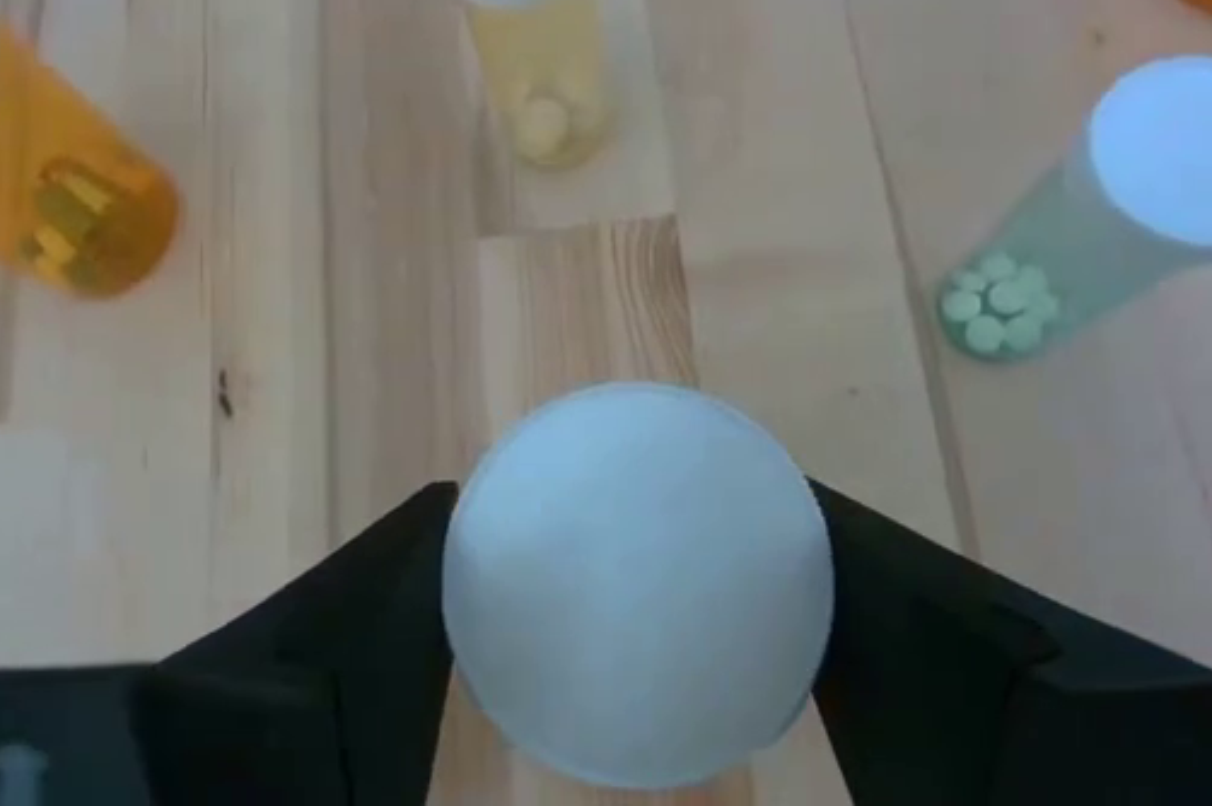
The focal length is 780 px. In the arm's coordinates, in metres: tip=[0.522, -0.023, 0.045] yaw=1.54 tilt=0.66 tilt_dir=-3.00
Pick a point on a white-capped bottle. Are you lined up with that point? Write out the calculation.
White-capped bottle: pixel (638, 587)
Going straight down, the gripper lands at: (615, 516)
Offset right in the image ≈ 0.003 m
Offset up in the image ≈ -0.011 m
Image right, in the arm's axes = (cos(yaw), sin(yaw)) = (cos(1.54), sin(1.54)) = (0.031, 1.000)
Image up, in the arm's axes = (-sin(yaw), cos(yaw)) = (-1.000, 0.031)
Move = offset right × image right + offset up × image up = 0.003 × (0.031, 1.000) + (-0.011) × (-1.000, 0.031) = (0.011, 0.003) m
Goal = tip + move = (0.522, -0.023) + (0.011, 0.003) = (0.533, -0.020) m
Distance to move = √(0.011² + 0.003²) = 0.011 m
Lined up (within 0.02 m)? 0.011 < 0.02, so yes
